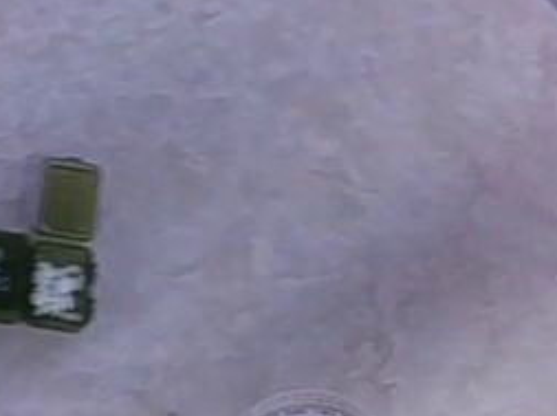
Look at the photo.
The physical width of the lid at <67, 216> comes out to 26 millimetres.
